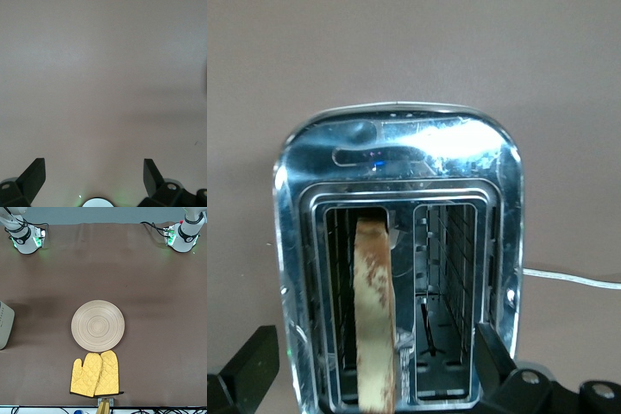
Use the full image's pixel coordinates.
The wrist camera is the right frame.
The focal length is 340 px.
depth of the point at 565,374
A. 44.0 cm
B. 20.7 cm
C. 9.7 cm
A
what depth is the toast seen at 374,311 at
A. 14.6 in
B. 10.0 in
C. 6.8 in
C
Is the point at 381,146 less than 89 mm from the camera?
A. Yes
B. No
B
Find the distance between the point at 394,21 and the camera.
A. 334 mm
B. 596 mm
A
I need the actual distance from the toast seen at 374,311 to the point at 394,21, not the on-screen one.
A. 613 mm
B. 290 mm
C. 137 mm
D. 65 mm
B
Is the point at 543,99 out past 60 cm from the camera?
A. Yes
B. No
B
